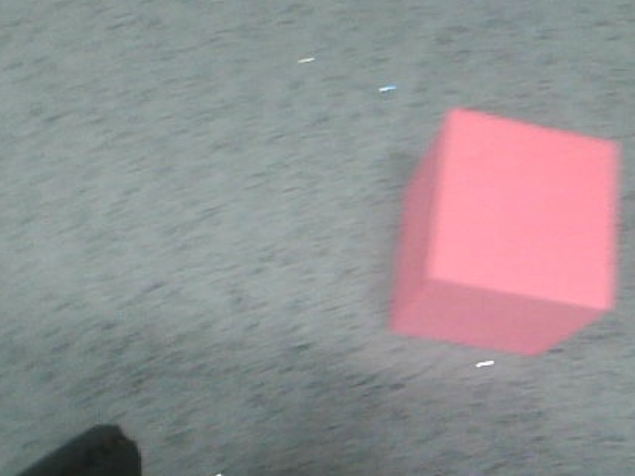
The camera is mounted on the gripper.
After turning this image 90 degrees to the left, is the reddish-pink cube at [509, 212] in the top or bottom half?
top
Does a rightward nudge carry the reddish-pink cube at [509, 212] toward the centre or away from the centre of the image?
away from the centre
